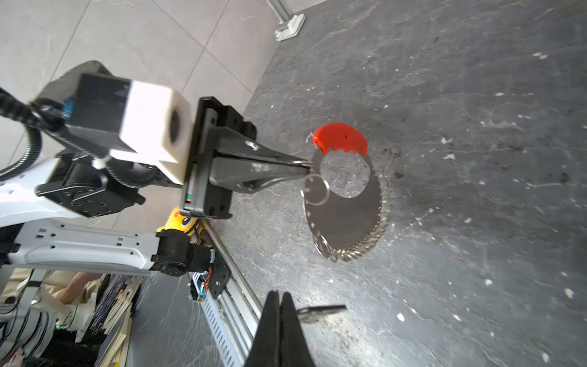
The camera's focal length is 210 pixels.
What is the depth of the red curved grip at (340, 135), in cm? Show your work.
Physical size ≈ 2.5 cm
Edge pixels: (340, 123), (340, 149)
Size in the image = 149 - 123 = 26 px
Depth = focal length * physical size / size in the image = 210 * 2.5 / 26 = 20.2 cm
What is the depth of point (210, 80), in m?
0.696
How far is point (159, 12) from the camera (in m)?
0.571
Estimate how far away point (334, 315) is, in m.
0.303
